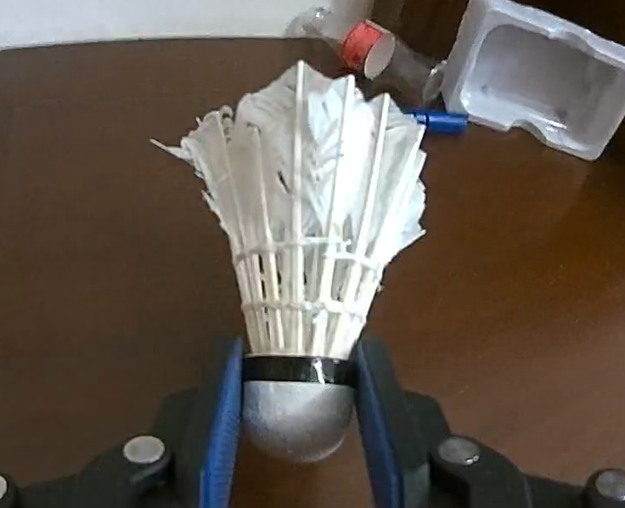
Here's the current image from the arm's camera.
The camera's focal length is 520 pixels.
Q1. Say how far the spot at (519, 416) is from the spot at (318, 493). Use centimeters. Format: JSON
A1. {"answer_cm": 7.8}

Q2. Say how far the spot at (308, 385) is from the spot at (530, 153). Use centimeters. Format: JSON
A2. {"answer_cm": 24.4}

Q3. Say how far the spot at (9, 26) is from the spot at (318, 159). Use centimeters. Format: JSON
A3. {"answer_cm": 25.0}

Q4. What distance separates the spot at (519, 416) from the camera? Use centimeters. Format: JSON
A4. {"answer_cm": 17.0}

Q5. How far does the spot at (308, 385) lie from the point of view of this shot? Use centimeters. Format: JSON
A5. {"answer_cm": 10.7}

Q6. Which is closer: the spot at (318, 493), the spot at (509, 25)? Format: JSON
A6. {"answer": "spot at (318, 493)"}

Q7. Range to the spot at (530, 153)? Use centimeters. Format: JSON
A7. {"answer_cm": 29.3}

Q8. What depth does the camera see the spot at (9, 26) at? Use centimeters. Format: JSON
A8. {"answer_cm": 24.8}

